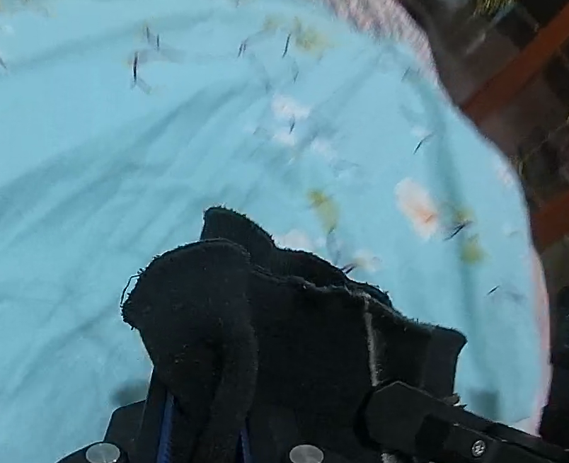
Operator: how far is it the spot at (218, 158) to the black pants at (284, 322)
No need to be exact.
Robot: 0.12 m
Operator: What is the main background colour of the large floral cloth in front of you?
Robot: The floral cloth is mainly light blue.
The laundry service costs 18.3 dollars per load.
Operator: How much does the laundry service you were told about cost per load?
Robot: It costs 18.3 dollars per load.
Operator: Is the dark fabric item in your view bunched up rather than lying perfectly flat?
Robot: Yes, it's bunched up.
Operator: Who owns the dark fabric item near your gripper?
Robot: I can't tell from the photo who owns it.
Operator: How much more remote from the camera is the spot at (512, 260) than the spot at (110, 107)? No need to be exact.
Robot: 0.18 m
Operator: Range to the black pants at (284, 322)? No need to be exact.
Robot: 0.14 m
